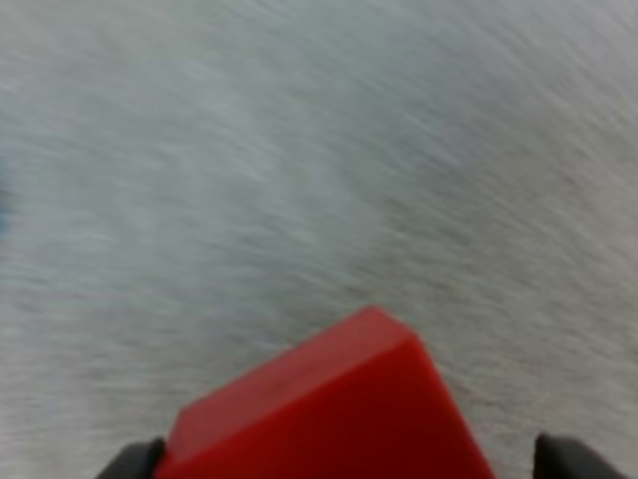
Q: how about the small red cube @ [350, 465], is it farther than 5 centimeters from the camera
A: yes
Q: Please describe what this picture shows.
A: The picture shows a close, blurred view of a red block at the bottom of the frame, with dark gripper tips on either side, against a mottled grey surface, and a trace of blue at the left edge.
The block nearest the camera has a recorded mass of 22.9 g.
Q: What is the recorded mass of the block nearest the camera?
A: 22.9 g
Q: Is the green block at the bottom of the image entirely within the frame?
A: The block is red rather than green, and it is cut off by the bottom edge of the frame.
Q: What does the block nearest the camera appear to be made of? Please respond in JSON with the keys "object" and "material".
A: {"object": "block", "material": "probably plastic"}
